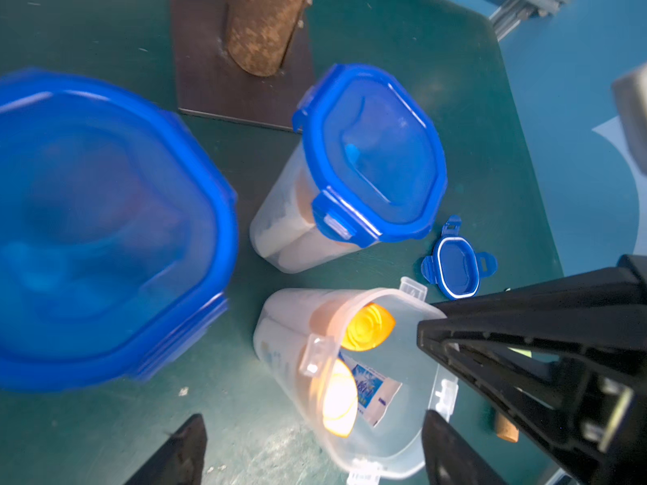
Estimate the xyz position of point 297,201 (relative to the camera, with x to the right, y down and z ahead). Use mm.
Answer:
(-15, -20, 153)

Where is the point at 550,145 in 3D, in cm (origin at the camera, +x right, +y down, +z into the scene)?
(40.2, -16.0, 51.8)

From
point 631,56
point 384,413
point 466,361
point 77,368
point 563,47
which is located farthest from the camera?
point 563,47

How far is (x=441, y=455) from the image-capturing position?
0.244ft

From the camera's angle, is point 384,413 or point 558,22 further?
point 558,22

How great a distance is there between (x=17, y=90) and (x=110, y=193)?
3.1 centimetres

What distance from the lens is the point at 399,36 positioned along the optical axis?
408 millimetres

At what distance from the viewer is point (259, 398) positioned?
0.711ft

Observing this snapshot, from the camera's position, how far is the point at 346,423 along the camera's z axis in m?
0.127

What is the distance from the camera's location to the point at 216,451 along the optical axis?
193 mm

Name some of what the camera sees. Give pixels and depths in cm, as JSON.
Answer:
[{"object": "loose blue lid", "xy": [455, 262], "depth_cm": 36.6}]

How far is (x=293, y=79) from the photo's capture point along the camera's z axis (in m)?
0.298

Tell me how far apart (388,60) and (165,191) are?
387 mm

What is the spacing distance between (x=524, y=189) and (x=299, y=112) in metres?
0.514

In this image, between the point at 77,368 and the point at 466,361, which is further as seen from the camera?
the point at 466,361

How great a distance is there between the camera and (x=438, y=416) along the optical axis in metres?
0.085

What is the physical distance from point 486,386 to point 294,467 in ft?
0.596

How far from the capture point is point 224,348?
0.212 m
